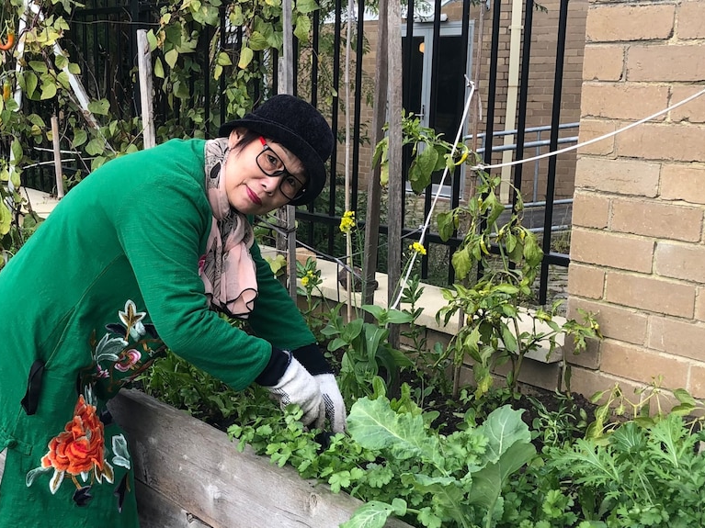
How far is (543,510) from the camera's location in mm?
1704

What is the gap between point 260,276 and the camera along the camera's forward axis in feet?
7.67

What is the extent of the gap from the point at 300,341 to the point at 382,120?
2.61 ft

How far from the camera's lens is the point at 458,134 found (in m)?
2.46

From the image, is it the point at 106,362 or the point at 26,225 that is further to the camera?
the point at 26,225

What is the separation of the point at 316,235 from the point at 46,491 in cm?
374

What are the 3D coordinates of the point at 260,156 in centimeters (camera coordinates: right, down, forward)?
(-23, -27, 188)

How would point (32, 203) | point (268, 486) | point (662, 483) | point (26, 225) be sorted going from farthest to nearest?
point (32, 203) → point (26, 225) → point (268, 486) → point (662, 483)

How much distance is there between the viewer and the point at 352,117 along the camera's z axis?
27.4 ft

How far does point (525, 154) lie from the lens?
30.8 feet

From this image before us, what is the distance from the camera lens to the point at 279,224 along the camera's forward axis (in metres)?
3.27

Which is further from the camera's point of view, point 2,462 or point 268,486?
point 2,462

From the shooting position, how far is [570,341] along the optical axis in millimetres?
2570

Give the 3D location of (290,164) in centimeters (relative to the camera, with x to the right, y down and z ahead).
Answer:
(-16, -25, 189)

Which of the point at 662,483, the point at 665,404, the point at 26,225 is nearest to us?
the point at 662,483

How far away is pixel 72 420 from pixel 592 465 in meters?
1.41

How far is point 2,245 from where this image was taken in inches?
146

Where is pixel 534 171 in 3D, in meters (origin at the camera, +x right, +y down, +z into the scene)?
(2.38, -1.21, 9.58)

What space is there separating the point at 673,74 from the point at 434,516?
4.90 feet

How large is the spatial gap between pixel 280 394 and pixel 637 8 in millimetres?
1584

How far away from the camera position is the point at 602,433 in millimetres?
2266

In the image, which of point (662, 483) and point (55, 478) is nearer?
point (662, 483)

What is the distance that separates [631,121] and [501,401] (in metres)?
1.05
